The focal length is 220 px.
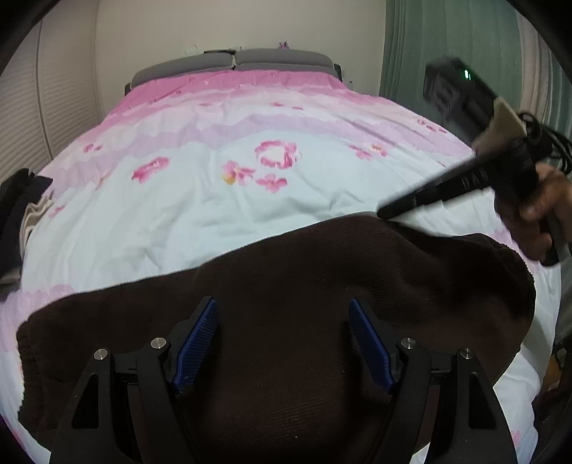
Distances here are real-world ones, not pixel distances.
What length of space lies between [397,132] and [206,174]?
494 millimetres

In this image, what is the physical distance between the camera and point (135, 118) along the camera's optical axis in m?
0.65

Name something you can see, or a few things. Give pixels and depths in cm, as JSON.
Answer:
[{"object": "pink flowered bedspread", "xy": [250, 200], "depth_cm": 25.8}]

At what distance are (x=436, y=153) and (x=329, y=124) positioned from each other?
0.29 meters

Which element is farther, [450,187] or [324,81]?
[324,81]

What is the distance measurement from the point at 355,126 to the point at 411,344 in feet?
1.77

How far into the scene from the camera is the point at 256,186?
10.67 inches

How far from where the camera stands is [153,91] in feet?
3.10

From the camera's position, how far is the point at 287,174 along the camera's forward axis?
28.4cm

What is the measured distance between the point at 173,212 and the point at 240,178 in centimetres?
9.7

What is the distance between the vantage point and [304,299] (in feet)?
0.46

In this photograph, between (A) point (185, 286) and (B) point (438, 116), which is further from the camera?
(B) point (438, 116)

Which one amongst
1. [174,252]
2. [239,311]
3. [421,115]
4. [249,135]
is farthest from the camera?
[421,115]

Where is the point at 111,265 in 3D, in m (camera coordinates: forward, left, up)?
(0.183, 0.185, -0.025)

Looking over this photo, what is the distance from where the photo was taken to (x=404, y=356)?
0.07 m

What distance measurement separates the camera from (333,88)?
0.99 m

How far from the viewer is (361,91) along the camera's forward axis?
1.89 m

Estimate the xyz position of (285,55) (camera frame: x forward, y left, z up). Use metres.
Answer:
(1.385, -0.021, 1.620)
